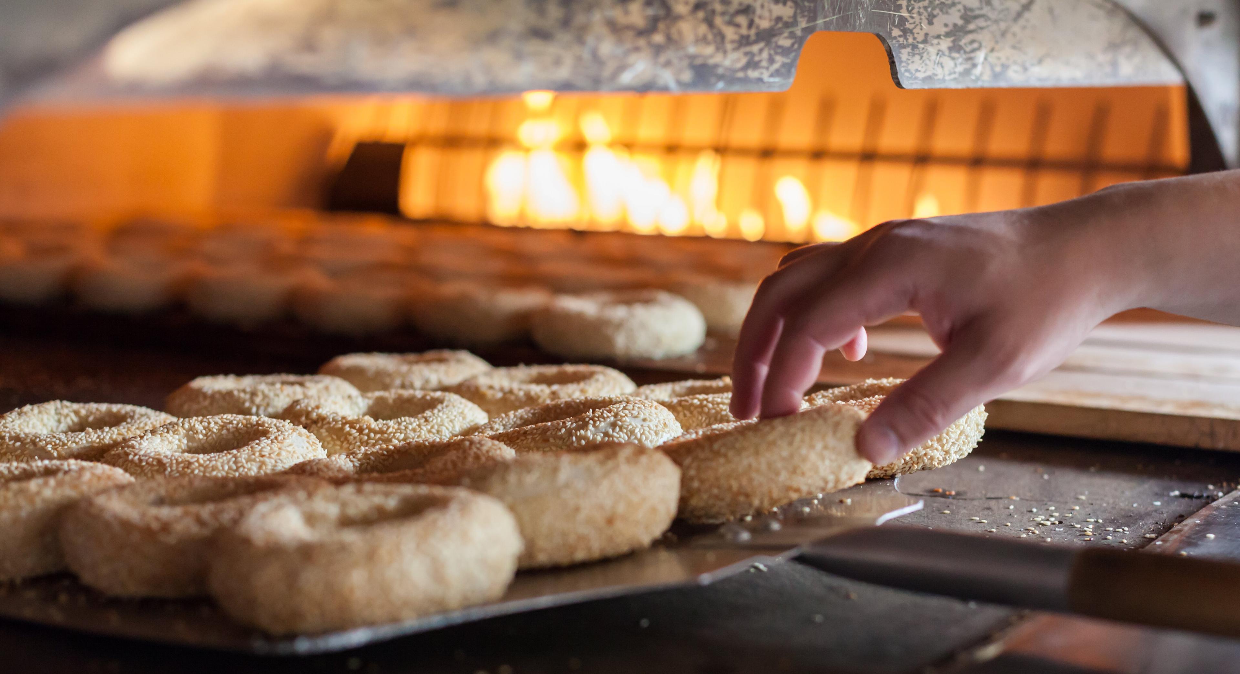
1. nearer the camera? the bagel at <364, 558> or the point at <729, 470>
The bagel at <364, 558> is nearer.
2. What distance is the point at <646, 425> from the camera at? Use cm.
The camera is 68.8 cm from the point at <646, 425>.
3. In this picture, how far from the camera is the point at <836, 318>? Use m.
0.575 m or so.
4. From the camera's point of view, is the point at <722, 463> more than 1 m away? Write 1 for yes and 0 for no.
0
